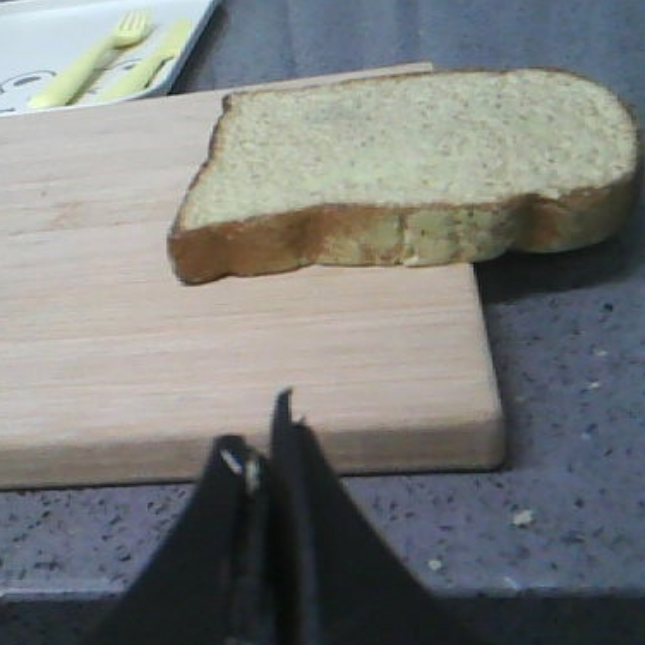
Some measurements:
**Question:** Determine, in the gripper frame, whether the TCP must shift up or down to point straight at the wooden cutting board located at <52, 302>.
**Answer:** Down.

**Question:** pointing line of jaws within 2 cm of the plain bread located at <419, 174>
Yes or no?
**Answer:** No.

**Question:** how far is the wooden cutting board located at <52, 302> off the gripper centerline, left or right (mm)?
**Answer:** 66 mm to the left.

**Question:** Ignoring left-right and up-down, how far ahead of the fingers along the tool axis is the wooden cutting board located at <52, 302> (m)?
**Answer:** 0.146 m.

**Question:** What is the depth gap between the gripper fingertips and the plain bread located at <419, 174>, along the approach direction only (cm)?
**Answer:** 15.8 cm.

